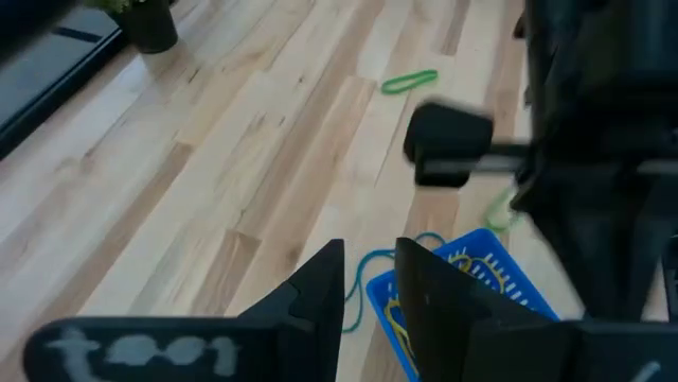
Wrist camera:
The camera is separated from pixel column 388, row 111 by 17.1 inches.
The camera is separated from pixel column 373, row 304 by 9.9 inches.
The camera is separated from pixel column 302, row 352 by 1.8 inches.
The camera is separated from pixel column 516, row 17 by 21.0 inches.
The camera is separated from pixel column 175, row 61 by 20.0 inches.
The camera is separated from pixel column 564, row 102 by 6.3 inches.
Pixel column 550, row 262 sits 12.6 inches from the camera.
